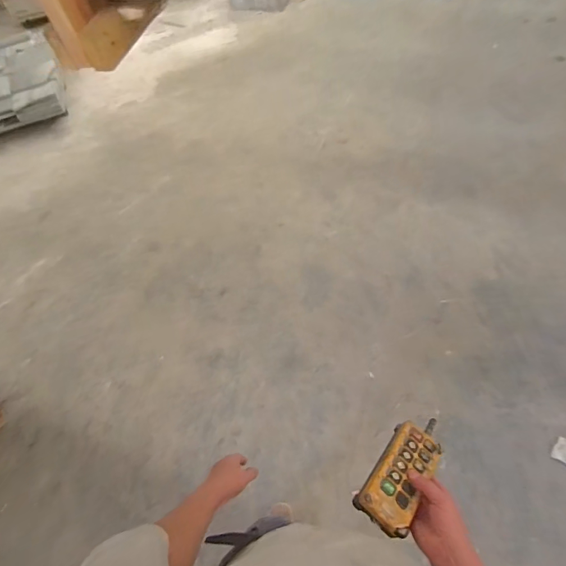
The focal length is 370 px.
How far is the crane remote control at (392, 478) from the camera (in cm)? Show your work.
Opposite edges: (435, 419), (373, 522)
Physical size across the view ≈ 19.0 cm
Apparent size = √((435 - 373)² + (522 - 419)²) = 120 px
Distance from the camera = focal length × physical size / apparent size = 370 × 19.0 / 120 = 58.6 cm
